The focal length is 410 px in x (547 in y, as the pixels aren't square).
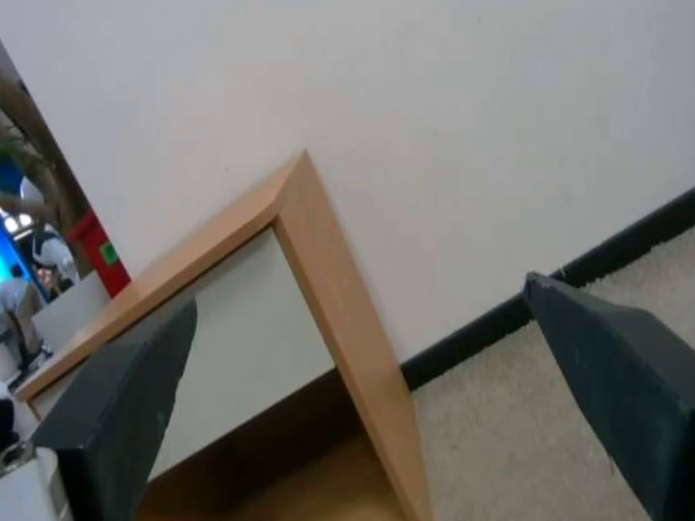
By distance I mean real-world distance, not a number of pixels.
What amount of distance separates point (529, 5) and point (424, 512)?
645 millimetres

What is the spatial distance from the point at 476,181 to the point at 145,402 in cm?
75.5

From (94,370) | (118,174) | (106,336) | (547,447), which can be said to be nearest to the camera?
(94,370)

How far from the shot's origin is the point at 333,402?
0.859 m

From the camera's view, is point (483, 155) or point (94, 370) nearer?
point (94, 370)

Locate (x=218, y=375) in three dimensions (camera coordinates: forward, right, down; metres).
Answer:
(0.493, -0.158, 0.106)

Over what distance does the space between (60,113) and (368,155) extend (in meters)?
0.580

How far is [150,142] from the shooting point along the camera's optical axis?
74.6cm

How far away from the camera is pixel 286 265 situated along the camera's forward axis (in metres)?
0.461

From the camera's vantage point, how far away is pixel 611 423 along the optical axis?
9.6cm

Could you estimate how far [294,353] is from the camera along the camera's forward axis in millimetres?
489

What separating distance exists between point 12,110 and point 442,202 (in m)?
1.072

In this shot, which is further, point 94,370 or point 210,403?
point 210,403

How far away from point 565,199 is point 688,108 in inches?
9.25

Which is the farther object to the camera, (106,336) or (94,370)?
(106,336)

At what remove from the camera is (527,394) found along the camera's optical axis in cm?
72.7

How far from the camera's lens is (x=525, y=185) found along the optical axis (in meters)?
0.780

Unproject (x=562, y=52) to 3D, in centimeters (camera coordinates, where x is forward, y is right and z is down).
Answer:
(72.1, 37.7, -27.4)

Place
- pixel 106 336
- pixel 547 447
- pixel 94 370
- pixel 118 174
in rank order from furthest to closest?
1. pixel 118 174
2. pixel 547 447
3. pixel 106 336
4. pixel 94 370

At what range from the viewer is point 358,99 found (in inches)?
28.95

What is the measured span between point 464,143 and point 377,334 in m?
0.310

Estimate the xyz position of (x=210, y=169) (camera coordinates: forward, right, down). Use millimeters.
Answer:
(761, -261, -129)

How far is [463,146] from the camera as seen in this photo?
76.0cm
